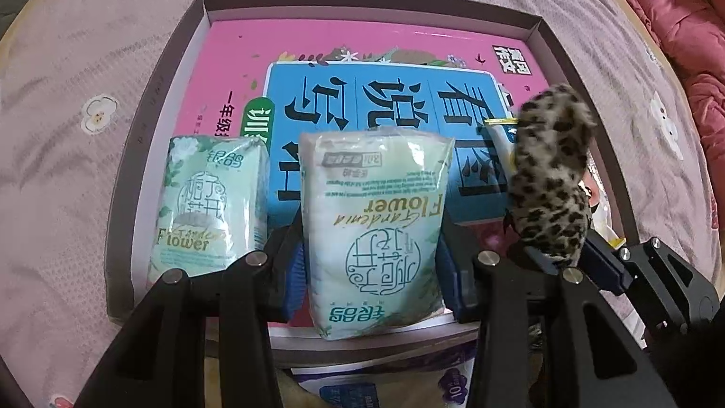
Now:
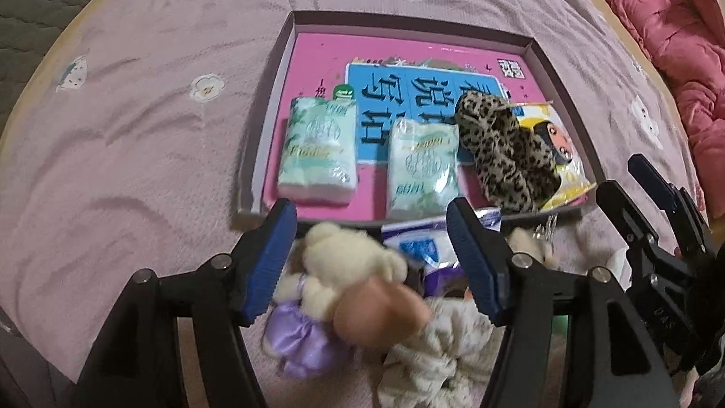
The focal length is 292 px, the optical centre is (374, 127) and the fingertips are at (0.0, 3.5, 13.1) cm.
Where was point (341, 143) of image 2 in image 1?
[227, 222]
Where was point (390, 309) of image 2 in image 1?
out of view
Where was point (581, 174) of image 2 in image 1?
[608, 224]
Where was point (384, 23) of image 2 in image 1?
[333, 0]
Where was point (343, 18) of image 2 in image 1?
out of view
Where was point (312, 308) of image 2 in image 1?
out of view
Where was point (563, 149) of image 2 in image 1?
[588, 190]
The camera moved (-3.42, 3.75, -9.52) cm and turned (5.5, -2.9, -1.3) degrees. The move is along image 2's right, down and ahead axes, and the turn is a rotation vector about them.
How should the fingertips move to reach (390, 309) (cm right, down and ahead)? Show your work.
Same point in image 1: out of view, so can't triangulate
Depth by eye ≈ 11.5 cm
Right of the camera ≈ 0.7 cm
Down from the camera ≈ 8.4 cm
From the fingertips = (right, down, depth) - fingertips = (0.7, 8.4, 11.5) - (0.0, 3.5, 13.1) = (0.7, 4.9, -1.6) cm
Between the fingers? no
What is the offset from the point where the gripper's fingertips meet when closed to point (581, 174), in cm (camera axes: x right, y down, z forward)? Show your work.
Same point in image 1: (608, 224)
Lens distortion: too large to triangulate
Depth by eye ≈ 22.0 cm
Right of the camera ≈ 19.4 cm
Down from the camera ≈ 4.4 cm
From the fingertips = (right, down, depth) - fingertips = (19.4, 4.4, 22.0) - (0.0, 3.5, 13.1) = (19.4, 0.9, 8.9) cm
Between the fingers? no
